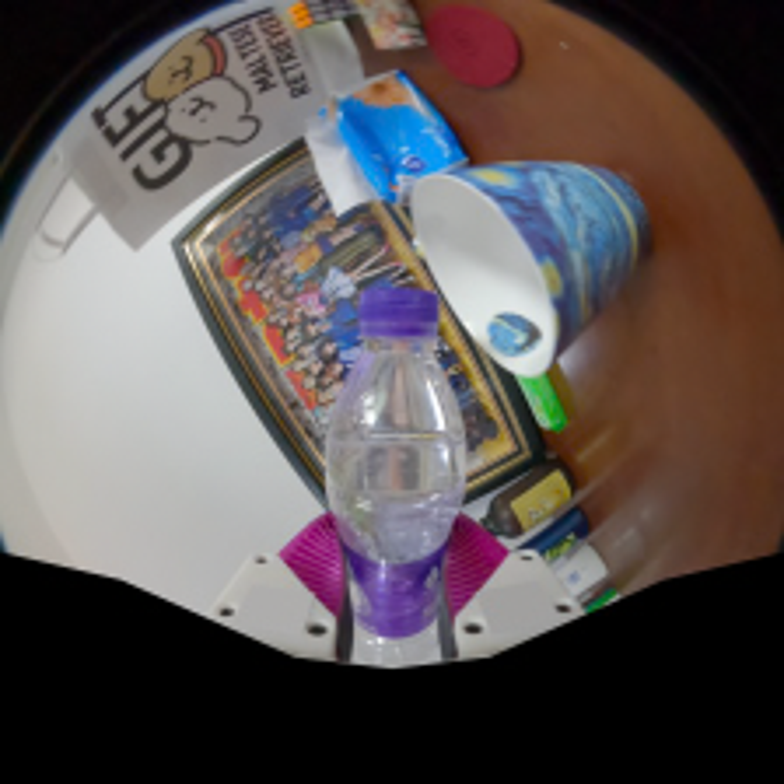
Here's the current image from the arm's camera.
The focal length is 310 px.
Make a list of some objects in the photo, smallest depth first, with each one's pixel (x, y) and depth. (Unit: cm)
- blue patterned cup: [449, 274], 15.3 cm
- green plastic object: [540, 393], 31.5 cm
- dark brown bottle: [540, 495], 36.4 cm
- framed group photo: [271, 267], 37.9 cm

